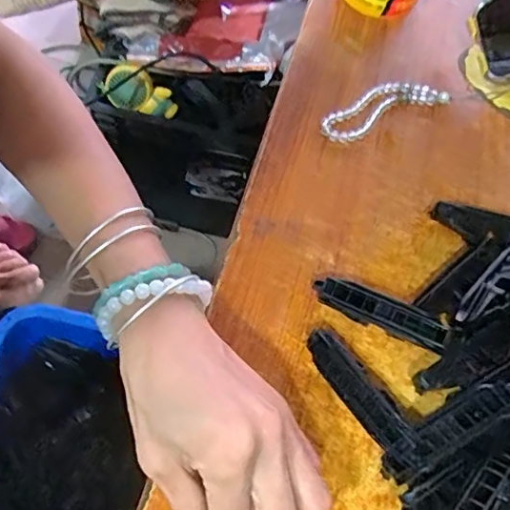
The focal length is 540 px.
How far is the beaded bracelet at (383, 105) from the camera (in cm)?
41.8
